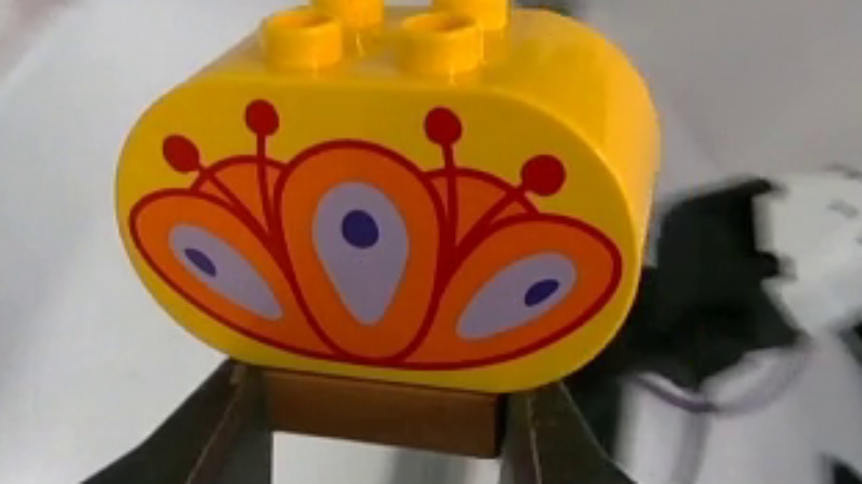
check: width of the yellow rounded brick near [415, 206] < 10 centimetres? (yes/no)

yes

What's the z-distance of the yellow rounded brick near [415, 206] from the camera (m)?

0.113 metres

